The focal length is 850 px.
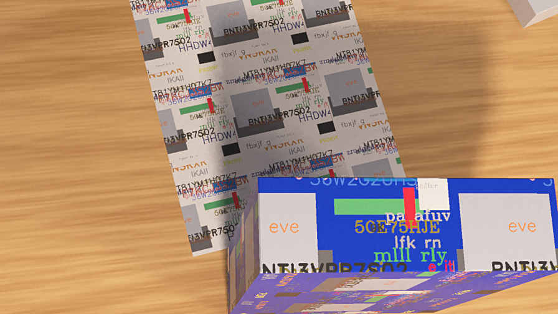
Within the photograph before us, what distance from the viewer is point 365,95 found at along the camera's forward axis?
2.677 ft

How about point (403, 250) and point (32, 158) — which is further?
point (32, 158)

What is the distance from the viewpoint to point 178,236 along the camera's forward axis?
757 millimetres

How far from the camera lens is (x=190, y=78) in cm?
79.8

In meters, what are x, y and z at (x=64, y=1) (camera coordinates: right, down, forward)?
(-0.202, -0.146, 0.803)

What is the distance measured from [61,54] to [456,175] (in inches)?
15.15

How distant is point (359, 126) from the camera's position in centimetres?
80.7

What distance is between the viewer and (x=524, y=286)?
785 millimetres

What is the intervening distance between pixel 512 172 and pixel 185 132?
1.024 feet

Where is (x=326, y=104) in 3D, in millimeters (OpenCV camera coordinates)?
(45, -49, 808)

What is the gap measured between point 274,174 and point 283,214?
0.928ft

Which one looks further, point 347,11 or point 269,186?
point 347,11

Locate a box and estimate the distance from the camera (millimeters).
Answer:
(388, 243), 504 millimeters

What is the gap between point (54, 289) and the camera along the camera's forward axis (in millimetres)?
731

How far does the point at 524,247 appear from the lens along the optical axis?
1.688 ft

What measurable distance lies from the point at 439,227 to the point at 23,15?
1.548 feet

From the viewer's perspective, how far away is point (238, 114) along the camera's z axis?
0.795 meters

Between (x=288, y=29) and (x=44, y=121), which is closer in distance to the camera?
(x=44, y=121)
